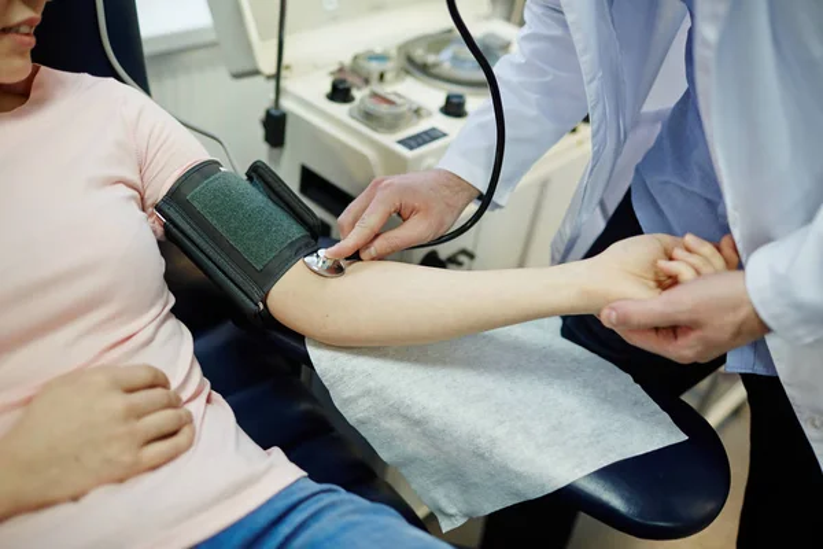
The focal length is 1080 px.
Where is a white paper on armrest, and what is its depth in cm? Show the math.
Location: (493, 415)
Edge pixels: (336, 404), (685, 437)
Size in the image = sqrt((685 - 336)**2 + (437 - 404)**2) = 351 px
Real size ~ 31.1 cm
Depth = focal length * real size / size in the image = 1080 * 31.1 / 351 = 95.7 cm
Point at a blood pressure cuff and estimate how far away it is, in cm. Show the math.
Location: (239, 229)
Edge pixels: (177, 180), (290, 268)
Size in the image = sqrt((290 - 177)**2 + (268 - 180)**2) = 143 px
Real size ~ 13.0 cm
Depth = focal length * real size / size in the image = 1080 * 13.0 / 143 = 98.2 cm
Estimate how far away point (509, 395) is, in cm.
95.6
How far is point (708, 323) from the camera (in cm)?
87.1
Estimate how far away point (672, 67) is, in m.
1.090
